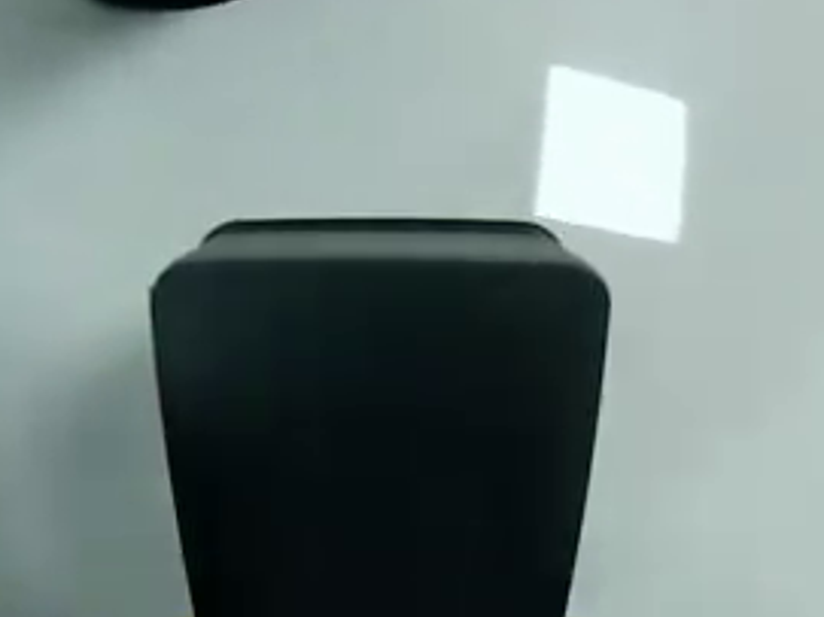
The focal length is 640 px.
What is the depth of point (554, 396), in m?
0.069
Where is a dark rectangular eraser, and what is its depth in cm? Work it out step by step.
Position in the image: (381, 530)
Edge pixels: (180, 544), (576, 544)
Span in the image = 576 - 180 = 396 px
Actual span ≈ 4.9 cm
Depth = focal length * actual span / span in the image = 640 * 4.9 / 396 = 7.9 cm
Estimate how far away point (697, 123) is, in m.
0.149
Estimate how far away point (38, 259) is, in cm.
13.7
